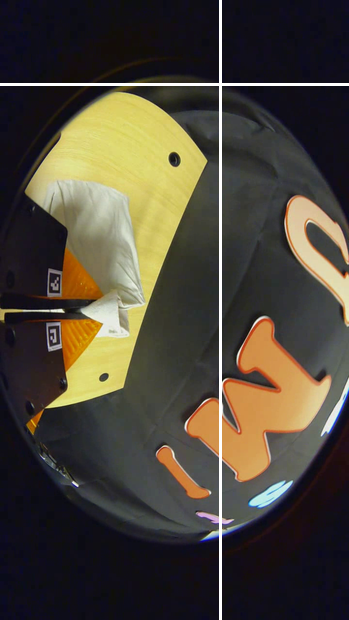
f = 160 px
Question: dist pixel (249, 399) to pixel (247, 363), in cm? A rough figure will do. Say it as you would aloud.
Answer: Eight centimetres

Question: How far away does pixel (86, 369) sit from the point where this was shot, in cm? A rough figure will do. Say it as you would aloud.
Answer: Forty-six centimetres

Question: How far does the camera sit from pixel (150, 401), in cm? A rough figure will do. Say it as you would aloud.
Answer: Fifty centimetres

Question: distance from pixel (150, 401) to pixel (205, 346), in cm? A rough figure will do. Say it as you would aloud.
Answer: Thirty-four centimetres

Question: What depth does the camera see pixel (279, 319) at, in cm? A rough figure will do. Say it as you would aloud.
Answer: Twenty-three centimetres

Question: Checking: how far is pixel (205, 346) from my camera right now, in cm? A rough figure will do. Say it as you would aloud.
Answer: Thirty-six centimetres

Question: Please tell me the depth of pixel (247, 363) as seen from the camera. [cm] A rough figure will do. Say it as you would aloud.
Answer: Twenty-six centimetres

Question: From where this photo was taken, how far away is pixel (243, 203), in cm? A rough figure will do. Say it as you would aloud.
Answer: Thirty centimetres

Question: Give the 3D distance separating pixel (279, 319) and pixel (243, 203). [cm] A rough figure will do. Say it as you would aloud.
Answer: Thirty-two centimetres

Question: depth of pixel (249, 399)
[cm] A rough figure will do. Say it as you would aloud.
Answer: Twenty-four centimetres

